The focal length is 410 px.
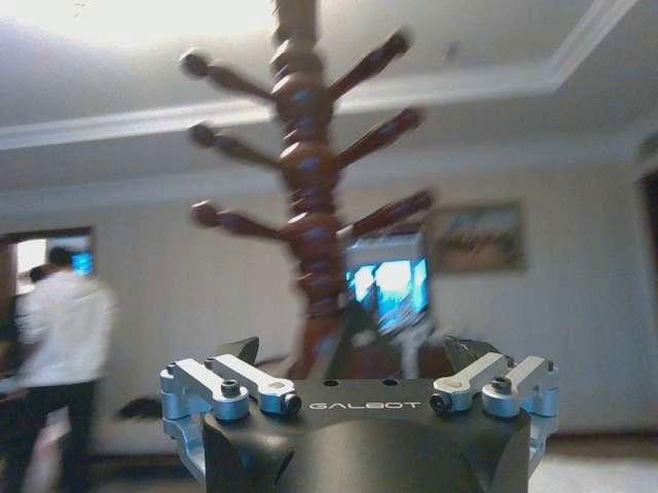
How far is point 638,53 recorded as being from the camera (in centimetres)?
225.7

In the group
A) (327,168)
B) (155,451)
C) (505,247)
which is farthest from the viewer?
(505,247)

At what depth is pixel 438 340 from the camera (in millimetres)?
3022

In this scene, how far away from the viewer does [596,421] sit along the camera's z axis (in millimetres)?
3222

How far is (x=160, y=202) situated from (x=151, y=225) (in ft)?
0.757

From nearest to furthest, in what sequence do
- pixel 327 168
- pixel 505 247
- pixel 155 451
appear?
pixel 327 168
pixel 155 451
pixel 505 247

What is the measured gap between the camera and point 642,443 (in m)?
3.116

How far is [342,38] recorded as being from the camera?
214.4cm

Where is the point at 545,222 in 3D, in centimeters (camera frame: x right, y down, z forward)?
(183.2, -25.2, 344.1)

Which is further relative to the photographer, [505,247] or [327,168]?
[505,247]

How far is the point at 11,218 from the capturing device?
3.983 m

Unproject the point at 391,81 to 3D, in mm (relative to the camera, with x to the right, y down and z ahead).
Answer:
(390, -1100, 2606)

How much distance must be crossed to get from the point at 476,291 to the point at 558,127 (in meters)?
1.470

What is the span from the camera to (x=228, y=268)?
3.684 metres

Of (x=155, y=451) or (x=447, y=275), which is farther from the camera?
(x=447, y=275)

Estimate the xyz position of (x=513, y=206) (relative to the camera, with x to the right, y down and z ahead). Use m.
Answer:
(1.574, -0.387, 3.477)

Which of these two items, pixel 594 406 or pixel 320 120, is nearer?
pixel 320 120

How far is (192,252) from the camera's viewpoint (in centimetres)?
373.8

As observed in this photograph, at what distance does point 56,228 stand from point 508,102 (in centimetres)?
413.3

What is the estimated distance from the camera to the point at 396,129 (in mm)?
489

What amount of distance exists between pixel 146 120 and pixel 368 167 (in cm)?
183.3

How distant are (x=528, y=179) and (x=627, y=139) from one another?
861 millimetres

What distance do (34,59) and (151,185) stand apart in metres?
1.751
